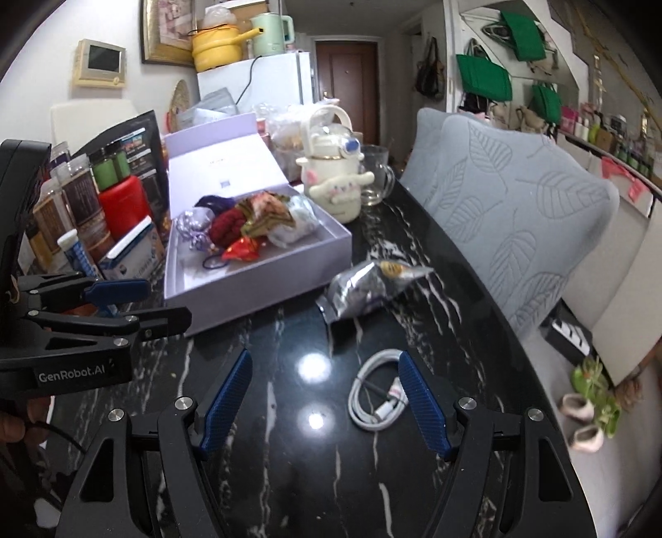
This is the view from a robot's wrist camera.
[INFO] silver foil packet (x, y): (368, 285)
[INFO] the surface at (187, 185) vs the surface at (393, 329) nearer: the surface at (393, 329)
